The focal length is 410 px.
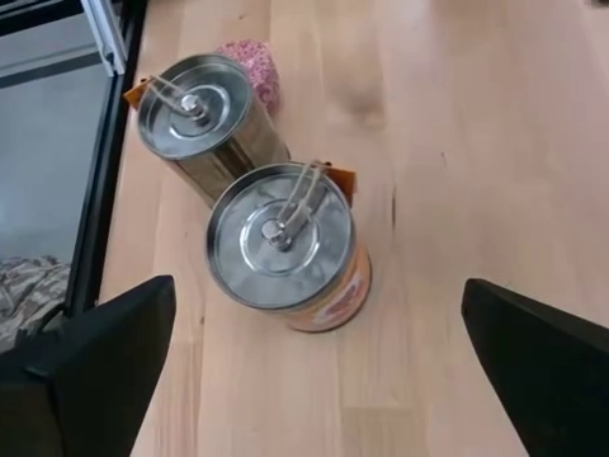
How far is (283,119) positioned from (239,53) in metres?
0.061

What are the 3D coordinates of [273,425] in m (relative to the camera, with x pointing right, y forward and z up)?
(-0.019, 0.253, -0.122)

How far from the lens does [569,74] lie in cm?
28.9

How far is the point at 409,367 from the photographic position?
0.813 feet

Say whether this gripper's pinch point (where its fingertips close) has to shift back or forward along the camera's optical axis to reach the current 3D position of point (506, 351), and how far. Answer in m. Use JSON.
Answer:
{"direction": "back", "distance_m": 0.019}

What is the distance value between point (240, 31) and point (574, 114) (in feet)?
0.925

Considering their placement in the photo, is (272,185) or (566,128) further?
(566,128)

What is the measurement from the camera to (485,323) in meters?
0.098

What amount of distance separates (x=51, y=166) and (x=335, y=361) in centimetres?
143.9

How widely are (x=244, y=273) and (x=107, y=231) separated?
0.661ft

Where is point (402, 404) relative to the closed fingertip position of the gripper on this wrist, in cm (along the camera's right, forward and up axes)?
(5.1, 13.2, -8.4)

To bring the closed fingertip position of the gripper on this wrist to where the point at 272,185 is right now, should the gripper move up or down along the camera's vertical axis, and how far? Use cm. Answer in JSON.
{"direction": "up", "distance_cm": 4.0}

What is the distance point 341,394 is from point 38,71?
1915 mm

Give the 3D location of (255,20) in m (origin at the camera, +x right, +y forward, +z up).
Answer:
(-0.046, 0.381, 0.194)

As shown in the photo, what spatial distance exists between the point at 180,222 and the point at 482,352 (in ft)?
0.874

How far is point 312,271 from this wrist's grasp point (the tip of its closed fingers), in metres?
0.083

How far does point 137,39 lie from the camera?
41.6 cm

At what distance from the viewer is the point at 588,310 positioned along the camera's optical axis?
23.7 centimetres

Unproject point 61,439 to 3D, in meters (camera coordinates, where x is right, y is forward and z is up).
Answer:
(-0.037, 0.061, -0.032)

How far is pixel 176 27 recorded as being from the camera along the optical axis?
0.406 meters

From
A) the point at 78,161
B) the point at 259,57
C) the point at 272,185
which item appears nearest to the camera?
the point at 272,185

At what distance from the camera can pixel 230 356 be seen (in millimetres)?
275

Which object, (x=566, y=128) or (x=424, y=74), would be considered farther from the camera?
(x=424, y=74)

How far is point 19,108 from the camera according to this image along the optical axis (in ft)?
5.211

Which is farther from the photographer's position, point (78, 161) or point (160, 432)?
point (78, 161)

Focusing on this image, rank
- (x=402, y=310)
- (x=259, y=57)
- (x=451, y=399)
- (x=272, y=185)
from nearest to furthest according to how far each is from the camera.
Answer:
(x=272, y=185) → (x=451, y=399) → (x=402, y=310) → (x=259, y=57)

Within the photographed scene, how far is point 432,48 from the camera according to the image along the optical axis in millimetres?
323
